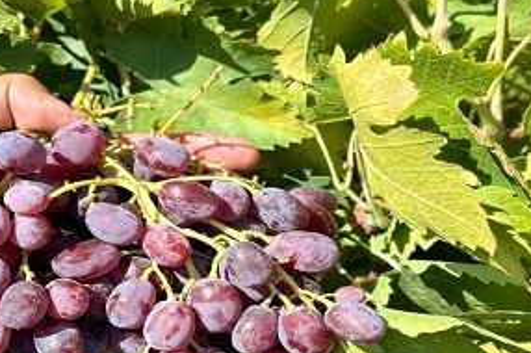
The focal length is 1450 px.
What is the distance between the camera and the green leaf at (424, 186)? A rough figure will do. Say it as you would aloud.
fifty-four centimetres
How far from the camera would you say the bunch of grapes is? A rough figure will do. Say it as you would aloud.
fifty-five centimetres
What's the depth to the surface at (208, 261)? A rough figure will do. Say it as you would aloud.
fifty-six centimetres
